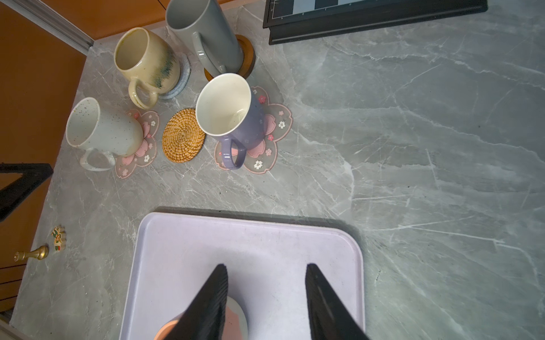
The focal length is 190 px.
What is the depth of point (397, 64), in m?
0.285
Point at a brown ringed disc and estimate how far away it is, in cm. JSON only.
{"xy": [249, 53], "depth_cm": 36.5}
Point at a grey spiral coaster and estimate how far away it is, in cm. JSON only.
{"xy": [183, 76], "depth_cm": 41.7}
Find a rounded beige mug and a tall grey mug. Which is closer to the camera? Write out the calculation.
Rounded beige mug: pixel (148, 59), depth ~ 33.6 cm
Tall grey mug: pixel (206, 32), depth ~ 27.9 cm
Compare the depths: 27.9 < 33.6
Closer: tall grey mug
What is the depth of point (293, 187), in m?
0.297
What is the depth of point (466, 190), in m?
0.230
